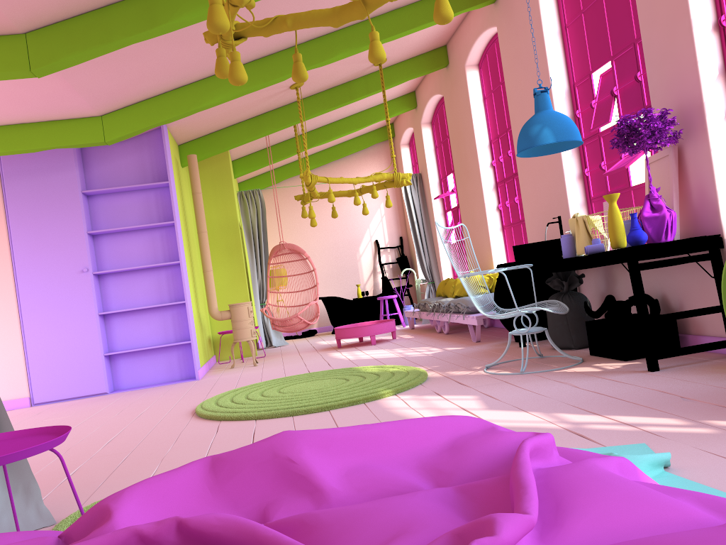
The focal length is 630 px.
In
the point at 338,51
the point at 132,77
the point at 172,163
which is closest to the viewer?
the point at 132,77

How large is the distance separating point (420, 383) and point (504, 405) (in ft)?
3.95

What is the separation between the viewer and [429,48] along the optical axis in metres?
9.00

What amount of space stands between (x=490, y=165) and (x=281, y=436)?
302 inches

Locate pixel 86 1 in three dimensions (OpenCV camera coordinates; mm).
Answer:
(-1942, -1958, 4421)

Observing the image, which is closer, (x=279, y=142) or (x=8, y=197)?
(x=8, y=197)

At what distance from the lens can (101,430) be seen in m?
4.81

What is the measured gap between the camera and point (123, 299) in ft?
24.4

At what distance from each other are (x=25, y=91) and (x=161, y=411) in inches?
121

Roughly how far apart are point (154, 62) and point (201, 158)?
2876 mm

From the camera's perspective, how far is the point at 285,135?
1049cm

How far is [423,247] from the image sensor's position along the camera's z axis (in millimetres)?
11370

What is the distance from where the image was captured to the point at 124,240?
24.5 ft

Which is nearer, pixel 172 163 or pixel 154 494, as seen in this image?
pixel 154 494

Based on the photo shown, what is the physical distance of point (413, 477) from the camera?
1379 millimetres

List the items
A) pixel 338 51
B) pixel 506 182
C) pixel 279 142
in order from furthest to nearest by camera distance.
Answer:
pixel 279 142, pixel 506 182, pixel 338 51

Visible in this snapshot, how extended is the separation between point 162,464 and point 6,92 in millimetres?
3942

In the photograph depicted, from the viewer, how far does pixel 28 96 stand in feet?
18.7

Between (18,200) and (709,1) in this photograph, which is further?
(18,200)

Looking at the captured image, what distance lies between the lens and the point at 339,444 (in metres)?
1.40

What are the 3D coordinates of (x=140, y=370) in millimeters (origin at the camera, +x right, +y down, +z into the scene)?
(-2634, 1078, 7452)

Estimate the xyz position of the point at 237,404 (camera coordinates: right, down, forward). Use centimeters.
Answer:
(-98, 96, 488)

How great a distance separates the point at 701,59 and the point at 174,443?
4.26 metres
